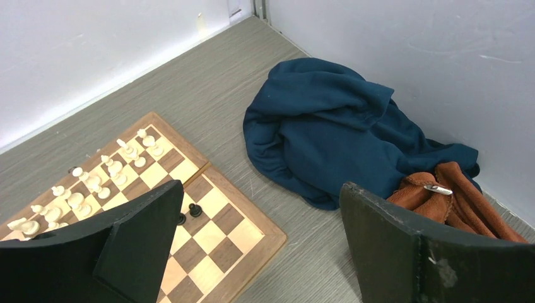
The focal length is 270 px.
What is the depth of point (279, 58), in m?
0.513
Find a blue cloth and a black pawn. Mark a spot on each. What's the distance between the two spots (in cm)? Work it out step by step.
Blue cloth: pixel (331, 135), depth: about 32.1 cm
Black pawn: pixel (195, 209), depth: about 34.2 cm
Offset in the image plane: about 18.9 cm
Depth offset = 34.2 - 32.1 = 2.1 cm
Total distance = sqrt(offset in the image plane^2 + depth offset^2) = sqrt(18.9^2 + 2.1^2) = 19.0 cm
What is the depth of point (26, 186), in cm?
41.7
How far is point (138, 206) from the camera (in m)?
0.103
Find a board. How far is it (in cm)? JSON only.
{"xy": [227, 241], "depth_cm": 32.7}
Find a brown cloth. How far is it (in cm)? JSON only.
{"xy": [461, 209], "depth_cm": 31.7}
